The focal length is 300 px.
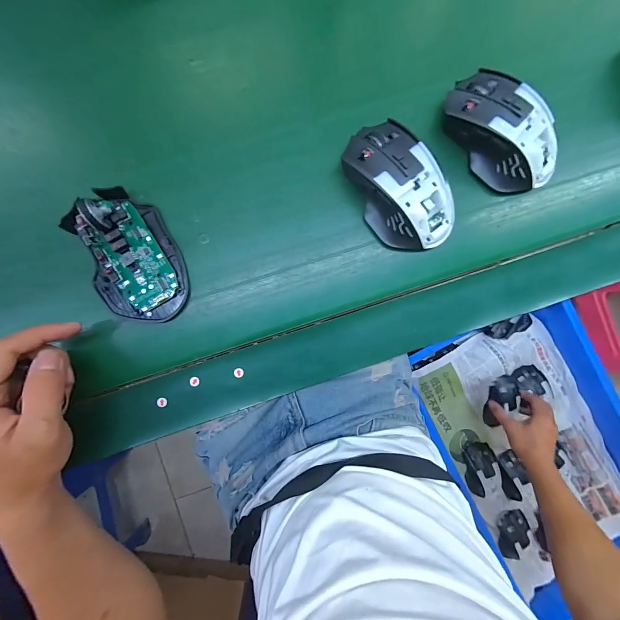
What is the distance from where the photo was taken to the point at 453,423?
650 millimetres

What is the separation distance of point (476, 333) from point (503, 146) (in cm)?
50.4

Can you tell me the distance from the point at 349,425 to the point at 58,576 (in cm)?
30.9

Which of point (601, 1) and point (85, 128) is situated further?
point (601, 1)

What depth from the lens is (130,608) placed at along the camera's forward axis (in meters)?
0.28

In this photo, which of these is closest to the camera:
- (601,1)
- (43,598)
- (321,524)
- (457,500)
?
(43,598)

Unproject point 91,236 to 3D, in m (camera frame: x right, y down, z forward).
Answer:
(-0.178, -0.060, 0.243)

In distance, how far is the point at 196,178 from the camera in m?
0.55

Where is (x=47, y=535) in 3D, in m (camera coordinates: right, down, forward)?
(-0.197, 0.170, 0.225)

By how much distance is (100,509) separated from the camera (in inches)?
31.64

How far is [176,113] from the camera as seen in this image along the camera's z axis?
49.7 centimetres

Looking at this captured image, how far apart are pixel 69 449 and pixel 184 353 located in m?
0.10

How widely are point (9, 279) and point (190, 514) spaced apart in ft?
2.96

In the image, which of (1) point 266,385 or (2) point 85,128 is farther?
(2) point 85,128

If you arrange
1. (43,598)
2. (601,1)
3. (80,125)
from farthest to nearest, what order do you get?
(601,1) > (80,125) > (43,598)

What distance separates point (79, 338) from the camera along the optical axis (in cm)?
26.8

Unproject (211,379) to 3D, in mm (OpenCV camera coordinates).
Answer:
(-85, 60, 258)

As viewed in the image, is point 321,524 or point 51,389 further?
point 321,524

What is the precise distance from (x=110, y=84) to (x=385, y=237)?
46.5 centimetres

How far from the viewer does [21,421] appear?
7.68 inches

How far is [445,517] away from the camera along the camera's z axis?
0.32 meters

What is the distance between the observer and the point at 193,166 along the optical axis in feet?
1.77

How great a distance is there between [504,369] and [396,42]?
0.68 m
